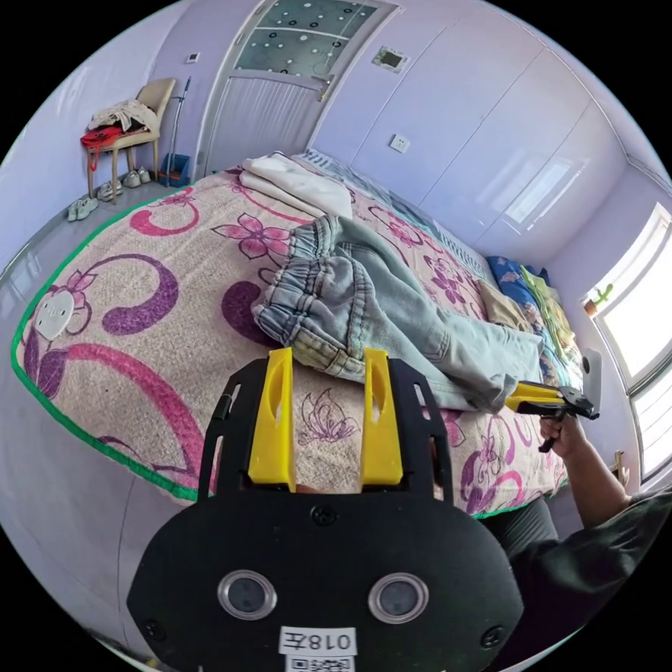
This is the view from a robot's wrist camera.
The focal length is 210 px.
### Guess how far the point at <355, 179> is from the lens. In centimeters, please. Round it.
107 cm.

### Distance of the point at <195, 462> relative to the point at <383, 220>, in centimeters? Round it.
Best guess: 88 cm.

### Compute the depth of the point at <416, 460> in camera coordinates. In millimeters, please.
It's 63 mm away.

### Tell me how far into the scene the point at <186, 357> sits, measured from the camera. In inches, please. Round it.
That's 7 in.

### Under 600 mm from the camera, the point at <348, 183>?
no

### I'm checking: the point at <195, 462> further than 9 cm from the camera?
yes

